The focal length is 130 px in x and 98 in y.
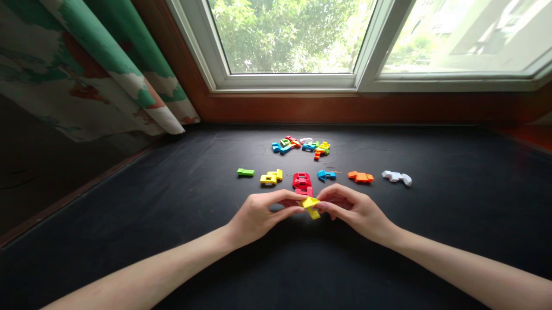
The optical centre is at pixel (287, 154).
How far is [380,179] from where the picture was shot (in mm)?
320

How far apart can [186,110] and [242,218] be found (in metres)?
0.544

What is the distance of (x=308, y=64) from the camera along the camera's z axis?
3.624 m

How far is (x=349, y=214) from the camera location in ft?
0.643

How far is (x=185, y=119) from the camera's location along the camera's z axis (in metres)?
0.513

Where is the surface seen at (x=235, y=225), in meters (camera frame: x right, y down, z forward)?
(-0.069, 0.126, 0.180)

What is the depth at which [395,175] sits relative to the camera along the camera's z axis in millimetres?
312

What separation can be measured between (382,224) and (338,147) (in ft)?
0.974

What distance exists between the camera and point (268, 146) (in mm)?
431

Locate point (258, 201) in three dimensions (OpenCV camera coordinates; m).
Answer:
(-0.038, 0.084, 0.184)

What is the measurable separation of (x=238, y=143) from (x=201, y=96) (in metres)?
0.282

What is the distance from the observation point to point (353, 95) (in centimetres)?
47.6

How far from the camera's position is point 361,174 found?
30.8cm

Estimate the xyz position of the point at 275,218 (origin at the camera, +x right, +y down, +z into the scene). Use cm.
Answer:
(-1.6, 12.1, 19.3)

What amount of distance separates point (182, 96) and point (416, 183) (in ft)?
2.446

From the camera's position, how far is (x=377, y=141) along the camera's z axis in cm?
46.8

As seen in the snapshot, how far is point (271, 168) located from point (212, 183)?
14.1cm

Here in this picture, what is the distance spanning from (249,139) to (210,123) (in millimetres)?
245
